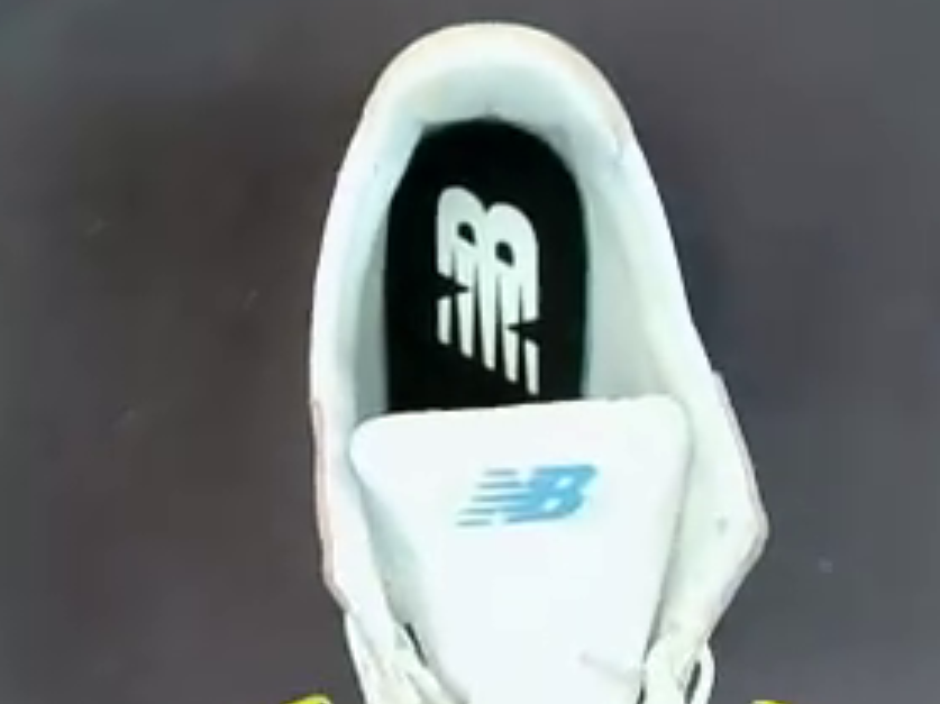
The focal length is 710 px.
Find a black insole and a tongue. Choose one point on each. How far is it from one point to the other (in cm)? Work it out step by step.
Black insole: pixel (483, 237), depth: about 19.7 cm
Tongue: pixel (520, 523), depth: about 15.3 cm
Difference across the image: about 7.8 cm
Depth difference = 19.7 - 15.3 = 4.4 cm
Distance = sqrt(difference across the image^2 + depth difference^2) = sqrt(7.8^2 + 4.4^2) = 9.0 cm
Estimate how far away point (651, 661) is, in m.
0.164
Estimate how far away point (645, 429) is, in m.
0.151
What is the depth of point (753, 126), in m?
0.239
